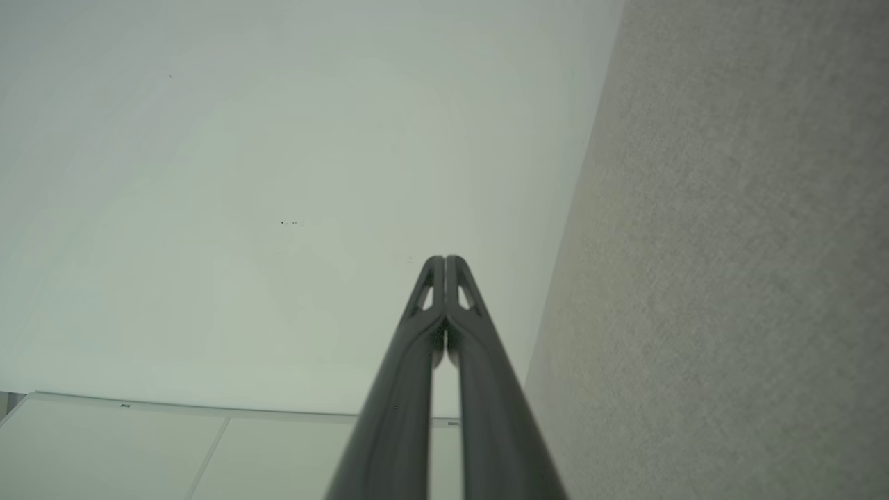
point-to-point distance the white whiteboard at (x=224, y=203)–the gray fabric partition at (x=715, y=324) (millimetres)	791
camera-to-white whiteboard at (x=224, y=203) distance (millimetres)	686
